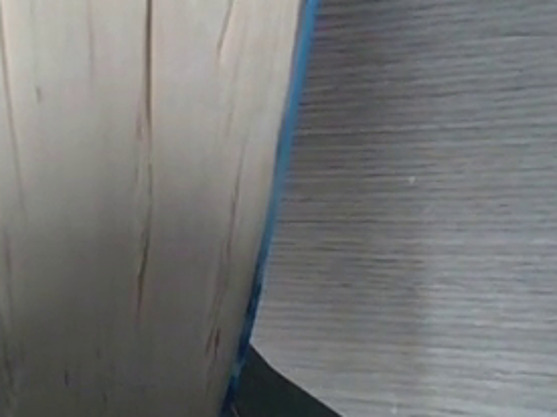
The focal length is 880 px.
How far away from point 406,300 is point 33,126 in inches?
8.10

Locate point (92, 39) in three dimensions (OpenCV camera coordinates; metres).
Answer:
(-0.012, -0.011, 0.057)

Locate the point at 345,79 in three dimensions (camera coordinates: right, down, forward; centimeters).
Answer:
(1.7, -3.6, 25.0)

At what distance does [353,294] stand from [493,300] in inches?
1.47

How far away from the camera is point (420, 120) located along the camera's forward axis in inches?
9.72

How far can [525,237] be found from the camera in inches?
9.62

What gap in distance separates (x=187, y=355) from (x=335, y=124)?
0.18 meters

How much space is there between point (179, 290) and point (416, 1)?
0.18 metres

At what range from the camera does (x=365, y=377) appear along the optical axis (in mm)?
263

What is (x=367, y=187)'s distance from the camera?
25.4cm

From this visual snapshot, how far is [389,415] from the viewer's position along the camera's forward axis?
10.36 inches

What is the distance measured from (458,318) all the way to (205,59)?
8.00 inches

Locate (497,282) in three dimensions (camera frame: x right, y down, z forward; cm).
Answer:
(5.7, 2.0, 24.9)

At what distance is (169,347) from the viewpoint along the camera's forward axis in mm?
76

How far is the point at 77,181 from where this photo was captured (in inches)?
2.49

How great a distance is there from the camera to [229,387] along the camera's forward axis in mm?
84

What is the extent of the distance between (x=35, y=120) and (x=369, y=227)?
201 millimetres

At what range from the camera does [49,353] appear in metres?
0.07
